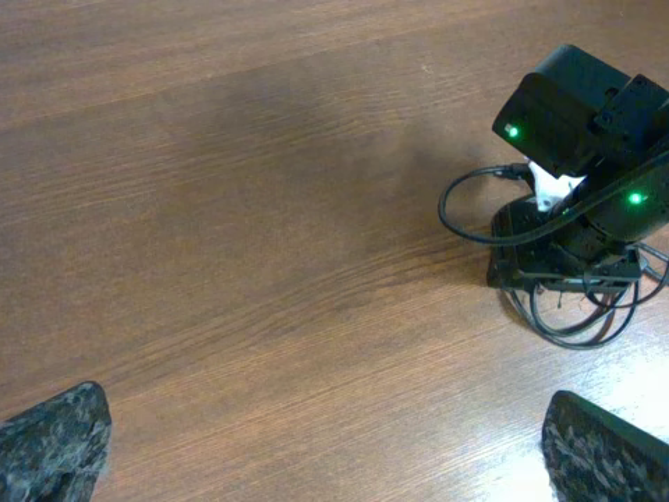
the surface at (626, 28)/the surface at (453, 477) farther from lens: The surface at (626, 28)
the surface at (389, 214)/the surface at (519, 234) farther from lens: The surface at (389, 214)
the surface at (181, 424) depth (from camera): 39.0 centimetres
